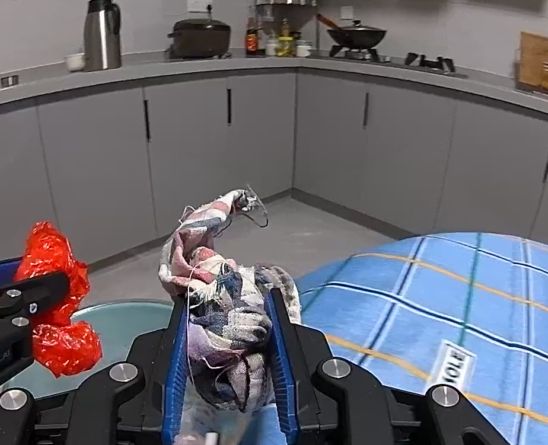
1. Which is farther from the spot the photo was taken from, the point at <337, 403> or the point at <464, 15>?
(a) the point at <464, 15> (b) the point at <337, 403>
(a) the point at <464, 15>
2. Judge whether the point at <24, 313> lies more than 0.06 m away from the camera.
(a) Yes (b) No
(a) Yes
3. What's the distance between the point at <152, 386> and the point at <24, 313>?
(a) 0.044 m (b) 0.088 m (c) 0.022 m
(b) 0.088 m
